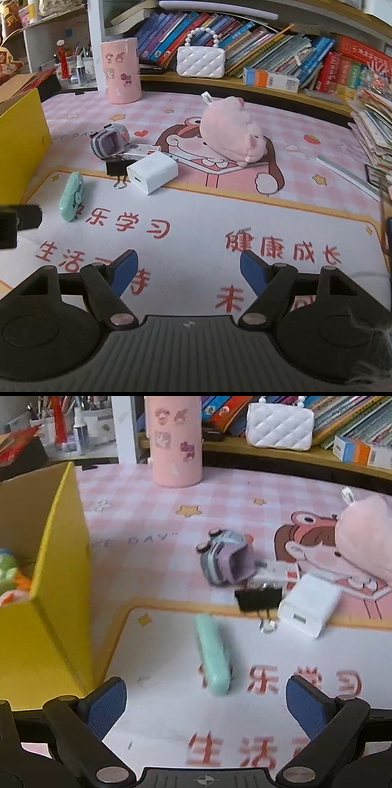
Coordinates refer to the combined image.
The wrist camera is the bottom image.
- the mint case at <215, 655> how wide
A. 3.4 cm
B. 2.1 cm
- B
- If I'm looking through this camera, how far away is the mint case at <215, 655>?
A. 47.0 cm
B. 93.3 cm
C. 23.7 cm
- C
